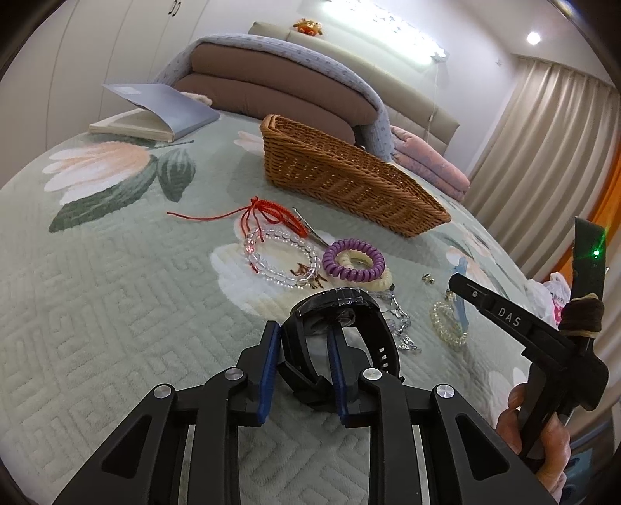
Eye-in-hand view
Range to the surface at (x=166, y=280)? 4.9 inches
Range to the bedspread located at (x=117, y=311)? 3.8 inches
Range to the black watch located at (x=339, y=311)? 4.6 inches
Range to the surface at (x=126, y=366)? 3.2 inches
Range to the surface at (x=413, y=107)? 57.8 inches
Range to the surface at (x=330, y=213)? 10.7 inches
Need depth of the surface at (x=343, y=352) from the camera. 3.6 inches
